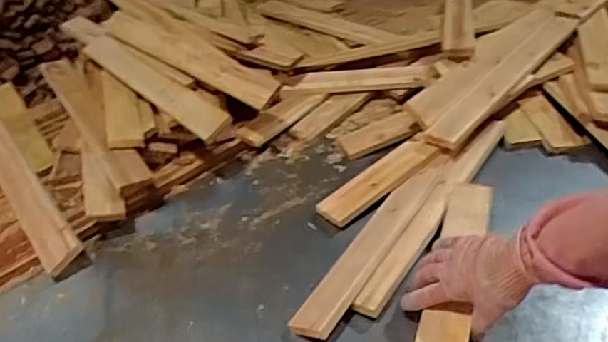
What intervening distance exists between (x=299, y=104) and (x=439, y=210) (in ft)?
1.235

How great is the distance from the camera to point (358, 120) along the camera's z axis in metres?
1.009

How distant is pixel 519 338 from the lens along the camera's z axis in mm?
651

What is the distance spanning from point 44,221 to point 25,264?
0.070m

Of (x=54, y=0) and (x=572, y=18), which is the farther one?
(x=54, y=0)

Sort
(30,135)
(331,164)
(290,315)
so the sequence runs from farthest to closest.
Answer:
(30,135)
(331,164)
(290,315)

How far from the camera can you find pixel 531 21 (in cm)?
104.6

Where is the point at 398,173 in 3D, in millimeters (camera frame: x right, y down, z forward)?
(152, 4, 856)

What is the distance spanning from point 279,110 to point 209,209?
25.5cm

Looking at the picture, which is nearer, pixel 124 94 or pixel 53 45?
pixel 124 94

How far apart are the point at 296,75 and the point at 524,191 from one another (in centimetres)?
47.9

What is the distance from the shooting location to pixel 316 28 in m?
1.289

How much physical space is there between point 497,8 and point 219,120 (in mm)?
776

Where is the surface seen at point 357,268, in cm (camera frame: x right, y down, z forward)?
(7.2, 13.2, 71.9)

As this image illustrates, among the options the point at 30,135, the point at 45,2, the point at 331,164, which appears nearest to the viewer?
the point at 331,164

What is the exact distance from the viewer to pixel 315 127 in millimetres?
1007

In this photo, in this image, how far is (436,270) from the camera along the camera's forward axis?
661 mm

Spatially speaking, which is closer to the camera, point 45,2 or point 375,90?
point 375,90

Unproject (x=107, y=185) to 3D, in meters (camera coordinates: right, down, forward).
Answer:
(-0.309, 0.023, 0.823)

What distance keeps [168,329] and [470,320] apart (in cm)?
39.0

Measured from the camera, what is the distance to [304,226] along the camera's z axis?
835 millimetres

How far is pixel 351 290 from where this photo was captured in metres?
0.687

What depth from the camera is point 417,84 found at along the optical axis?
40.34 inches
